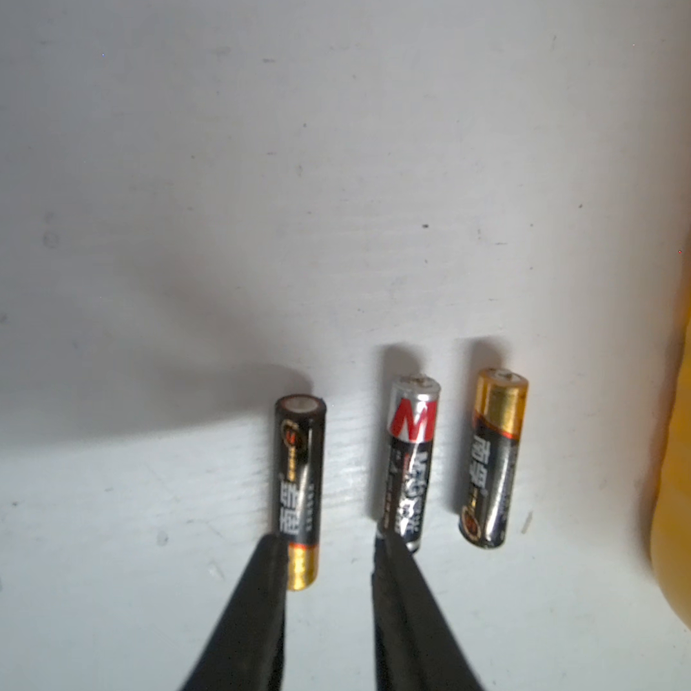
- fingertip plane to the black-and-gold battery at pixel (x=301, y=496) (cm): 2
